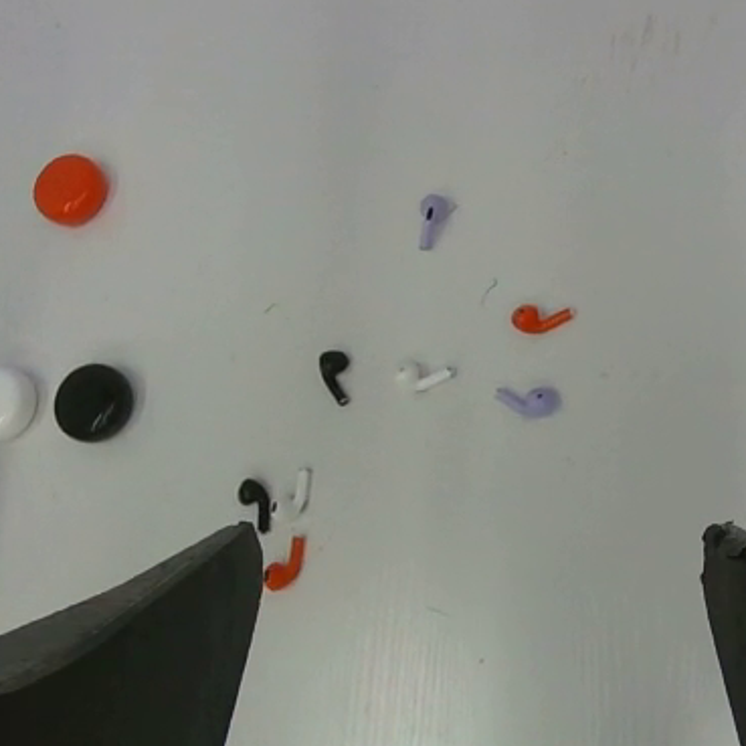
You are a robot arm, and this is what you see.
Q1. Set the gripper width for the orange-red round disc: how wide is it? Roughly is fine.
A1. 0.05 m

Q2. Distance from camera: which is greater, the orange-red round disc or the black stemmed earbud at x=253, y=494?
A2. the orange-red round disc

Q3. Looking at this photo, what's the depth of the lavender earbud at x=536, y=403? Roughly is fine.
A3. 0.41 m

